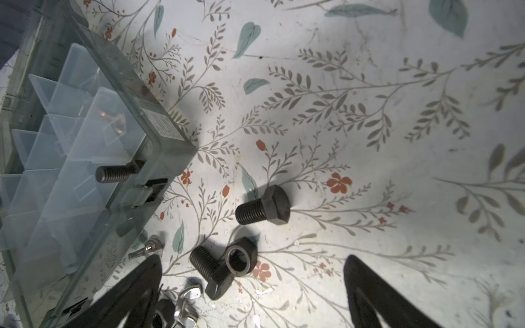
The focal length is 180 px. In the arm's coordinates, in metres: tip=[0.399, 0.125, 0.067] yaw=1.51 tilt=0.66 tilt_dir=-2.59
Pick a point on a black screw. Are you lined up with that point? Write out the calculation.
Black screw: at (262, 209)
Where the gripper would land, going straight down: (283, 234)
Error right in the image ≈ -0.010 m
Error up in the image ≈ 0.020 m
Image right, in the arm's axes = (cos(yaw), sin(yaw)) = (cos(1.51), sin(1.51)) = (0.061, 0.998)
Image up, in the arm's axes = (-sin(yaw), cos(yaw)) = (-0.998, 0.061)
Move = error right × image right + error up × image up = -0.010 × (0.061, 0.998) + 0.020 × (-0.998, 0.061) = (-0.021, -0.009) m
New position = tip + move = (0.399, 0.125) + (-0.021, -0.009) = (0.378, 0.116) m
Distance to move = √((-0.021)² + (-0.009)²) = 0.023 m
Lined up (within 0.02 m)? 0.023 ≥ 0.02, so no
